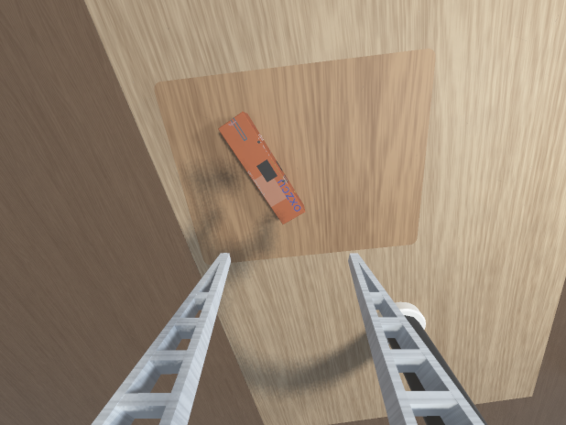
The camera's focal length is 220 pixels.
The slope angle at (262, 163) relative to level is 0°.
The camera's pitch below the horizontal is 71°.
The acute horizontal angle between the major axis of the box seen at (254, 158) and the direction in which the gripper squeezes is 58°.
